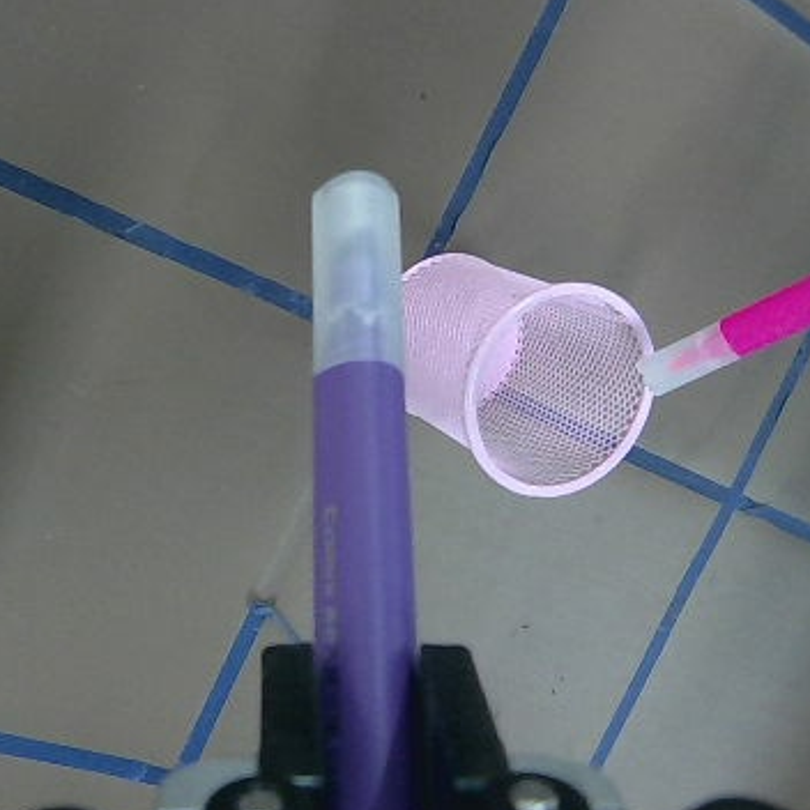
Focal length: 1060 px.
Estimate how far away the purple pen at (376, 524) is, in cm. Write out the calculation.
Real size ≈ 1.5 cm
Edges: (314, 526), (411, 523)
Size in the image = √((411 − 314)² + (526 − 523)²) = 97 px
Depth = focal length × real size ÷ size in the image = 1060 × 1.5 ÷ 97 = 16.4 cm
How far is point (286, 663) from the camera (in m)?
0.14
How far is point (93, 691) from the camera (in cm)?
50.1
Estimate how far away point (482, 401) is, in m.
0.51
